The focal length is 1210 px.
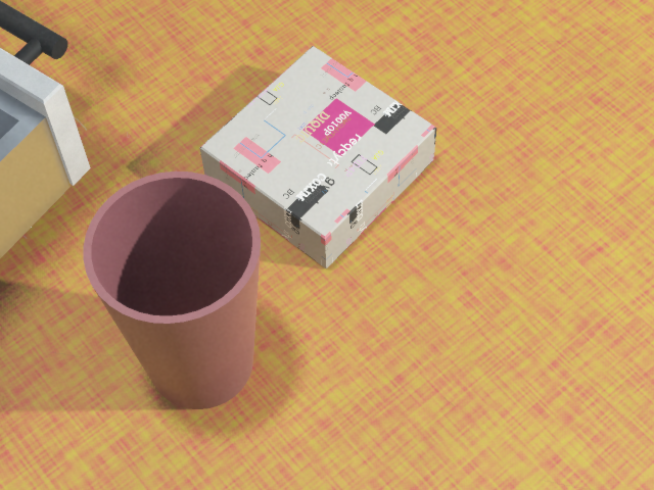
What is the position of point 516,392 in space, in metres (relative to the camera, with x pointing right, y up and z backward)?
(0.083, -0.064, -0.528)

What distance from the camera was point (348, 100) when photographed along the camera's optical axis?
575 millimetres

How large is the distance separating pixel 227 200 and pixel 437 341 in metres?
0.130

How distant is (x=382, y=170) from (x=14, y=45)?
0.709 feet

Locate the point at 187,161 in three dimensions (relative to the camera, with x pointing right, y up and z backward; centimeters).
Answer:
(-6.8, 4.1, -59.4)

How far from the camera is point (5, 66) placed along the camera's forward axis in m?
0.520

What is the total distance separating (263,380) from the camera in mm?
533

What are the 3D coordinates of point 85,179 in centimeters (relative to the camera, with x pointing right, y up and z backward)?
(-11.7, 3.2, -58.9)

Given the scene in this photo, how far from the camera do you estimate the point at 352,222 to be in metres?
0.551

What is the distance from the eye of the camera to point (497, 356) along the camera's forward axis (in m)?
0.536

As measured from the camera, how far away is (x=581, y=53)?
2.046 ft

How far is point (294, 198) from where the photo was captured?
21.56 inches

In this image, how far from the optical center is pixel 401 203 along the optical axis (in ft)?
1.899

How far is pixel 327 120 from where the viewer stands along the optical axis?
22.42 inches

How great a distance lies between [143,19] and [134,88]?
46 millimetres

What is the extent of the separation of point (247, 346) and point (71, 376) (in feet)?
0.296
